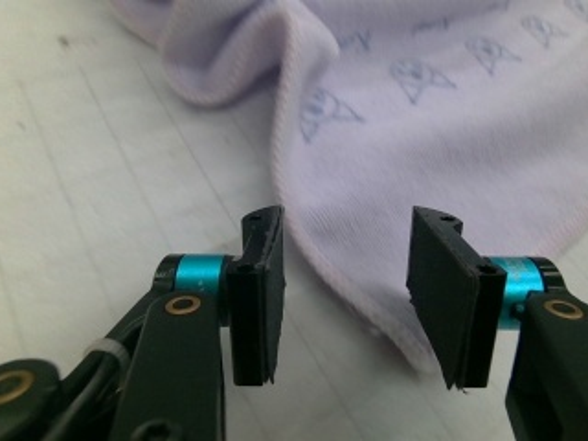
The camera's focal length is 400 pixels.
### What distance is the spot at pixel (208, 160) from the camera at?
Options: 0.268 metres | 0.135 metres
0.135 metres

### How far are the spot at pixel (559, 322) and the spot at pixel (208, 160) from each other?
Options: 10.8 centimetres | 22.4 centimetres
10.8 centimetres

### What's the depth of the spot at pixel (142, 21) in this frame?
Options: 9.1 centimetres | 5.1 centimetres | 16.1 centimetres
16.1 centimetres

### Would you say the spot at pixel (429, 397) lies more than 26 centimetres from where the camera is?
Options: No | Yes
No

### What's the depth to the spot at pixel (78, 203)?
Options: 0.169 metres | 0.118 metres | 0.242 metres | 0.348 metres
0.118 metres

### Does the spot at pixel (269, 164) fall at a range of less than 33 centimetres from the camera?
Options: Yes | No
Yes

